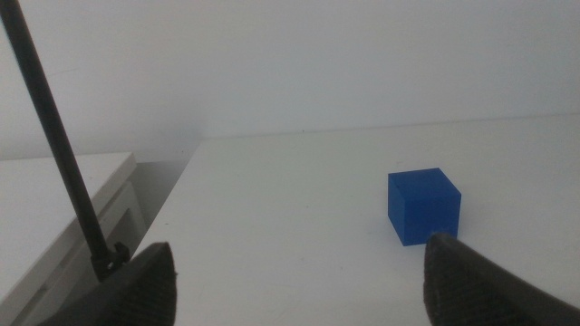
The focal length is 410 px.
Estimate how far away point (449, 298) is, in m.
0.10
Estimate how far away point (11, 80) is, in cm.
63.5
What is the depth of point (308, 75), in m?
0.61
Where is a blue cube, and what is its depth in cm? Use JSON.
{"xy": [424, 206], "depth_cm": 36.4}
